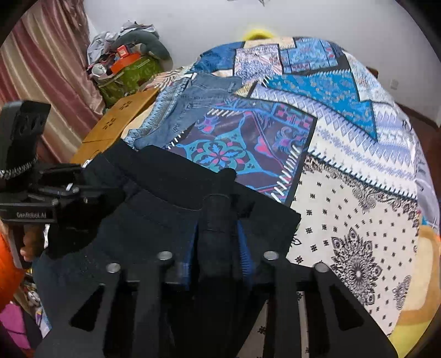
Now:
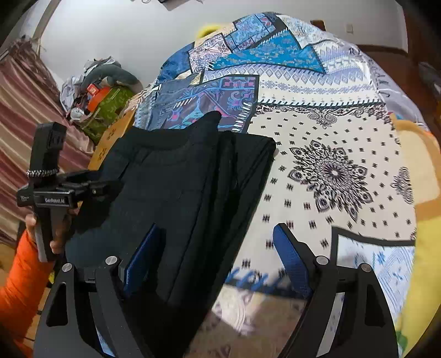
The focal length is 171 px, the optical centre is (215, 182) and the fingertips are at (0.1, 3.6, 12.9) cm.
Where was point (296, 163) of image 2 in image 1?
[333, 261]
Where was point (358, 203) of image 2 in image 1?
[363, 305]
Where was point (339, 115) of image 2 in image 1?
[379, 200]
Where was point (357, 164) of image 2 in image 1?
[376, 262]
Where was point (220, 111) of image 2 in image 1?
[263, 146]
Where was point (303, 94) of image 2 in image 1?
[352, 159]
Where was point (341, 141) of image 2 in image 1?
[372, 233]
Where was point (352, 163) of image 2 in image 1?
[373, 261]
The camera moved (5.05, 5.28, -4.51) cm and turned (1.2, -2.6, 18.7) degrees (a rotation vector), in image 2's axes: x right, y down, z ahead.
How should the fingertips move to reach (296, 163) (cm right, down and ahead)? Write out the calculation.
Match in image 1: (333, 261)
Lens distortion: too large to triangulate
Estimated depth ≈ 15.7 cm
Right of the camera ≈ 8.1 cm
Down from the camera ≈ -1.9 cm
From the fingertips = (right, down, depth) - fingertips = (8.1, -1.9, 15.7) - (0.1, 3.6, 12.9) = (8.0, -5.5, 2.8) cm
Between the fingers? no
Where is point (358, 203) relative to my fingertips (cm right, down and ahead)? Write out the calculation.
Match in image 1: (363, 305)
Lens distortion: too large to triangulate
Estimated depth ≈ 12.3 cm
Right of the camera ≈ 14.0 cm
Down from the camera ≈ 2.1 cm
From the fingertips = (right, down, depth) - fingertips = (14.0, 2.1, 12.3) - (0.1, 3.6, 12.9) = (13.9, -1.5, -0.6) cm
Between the fingers? no
